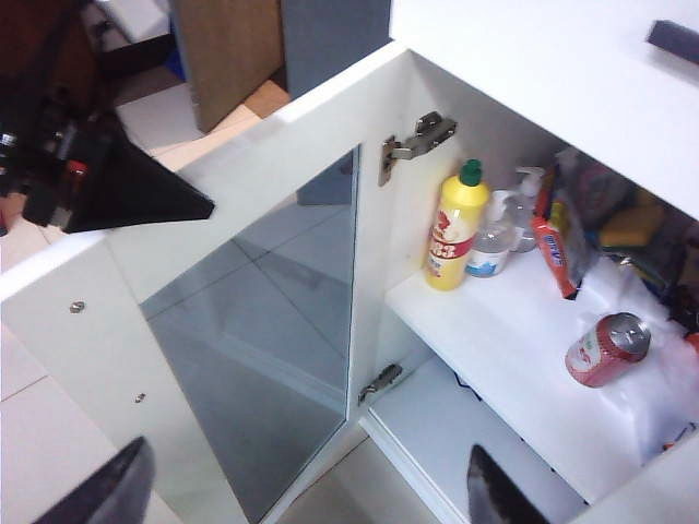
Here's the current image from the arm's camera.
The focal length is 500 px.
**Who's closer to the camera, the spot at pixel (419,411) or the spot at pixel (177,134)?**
The spot at pixel (419,411).

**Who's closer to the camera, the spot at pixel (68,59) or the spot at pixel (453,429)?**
The spot at pixel (453,429).

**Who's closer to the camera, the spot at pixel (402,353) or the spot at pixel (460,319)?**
The spot at pixel (460,319).

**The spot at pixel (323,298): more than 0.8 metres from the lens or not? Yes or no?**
No.

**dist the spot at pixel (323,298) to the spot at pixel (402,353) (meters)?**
0.434 metres.

